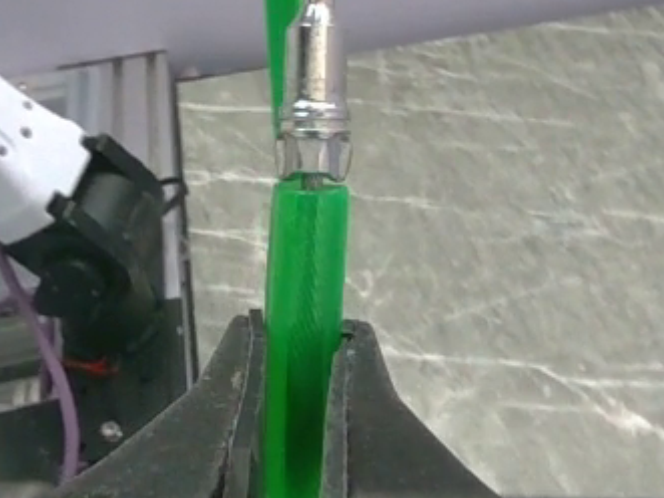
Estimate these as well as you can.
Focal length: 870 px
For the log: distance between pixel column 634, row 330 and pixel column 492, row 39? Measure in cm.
31.8
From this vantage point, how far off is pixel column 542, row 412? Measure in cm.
54.0
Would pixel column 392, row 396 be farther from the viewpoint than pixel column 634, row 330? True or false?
false
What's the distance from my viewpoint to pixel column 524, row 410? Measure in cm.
54.2
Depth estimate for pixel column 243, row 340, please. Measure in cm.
12.8
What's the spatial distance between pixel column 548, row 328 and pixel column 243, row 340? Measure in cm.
47.9
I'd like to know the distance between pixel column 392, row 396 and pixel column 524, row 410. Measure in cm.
45.8
